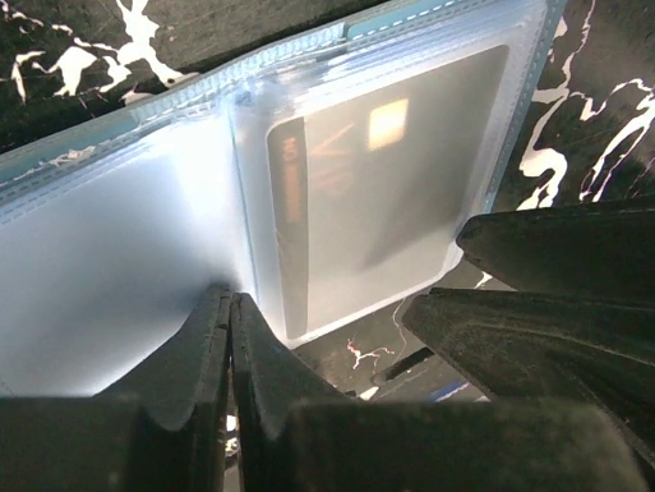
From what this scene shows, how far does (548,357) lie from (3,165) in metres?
0.112

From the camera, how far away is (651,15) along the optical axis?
0.167 m

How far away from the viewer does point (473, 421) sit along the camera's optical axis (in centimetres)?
3.5

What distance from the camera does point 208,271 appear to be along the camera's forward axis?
4.94 inches

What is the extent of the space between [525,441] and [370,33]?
9.2 centimetres

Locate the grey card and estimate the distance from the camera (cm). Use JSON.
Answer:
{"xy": [382, 198], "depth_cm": 13.9}

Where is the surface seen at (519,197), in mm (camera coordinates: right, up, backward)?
(66, 17, -207)

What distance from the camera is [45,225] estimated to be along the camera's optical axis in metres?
0.091

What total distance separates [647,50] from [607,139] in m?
0.038

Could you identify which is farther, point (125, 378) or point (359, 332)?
point (359, 332)

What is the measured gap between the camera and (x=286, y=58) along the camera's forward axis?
103 mm

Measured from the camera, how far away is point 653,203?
0.141 metres

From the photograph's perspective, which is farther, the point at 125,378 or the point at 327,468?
the point at 125,378

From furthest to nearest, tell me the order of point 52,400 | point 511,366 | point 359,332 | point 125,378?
1. point 359,332
2. point 511,366
3. point 125,378
4. point 52,400

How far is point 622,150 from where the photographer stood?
0.225 metres

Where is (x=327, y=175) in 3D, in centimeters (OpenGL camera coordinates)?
(0.0, 1.5, -12.3)

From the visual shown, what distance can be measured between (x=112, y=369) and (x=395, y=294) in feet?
0.304

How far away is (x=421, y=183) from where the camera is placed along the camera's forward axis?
14.5cm
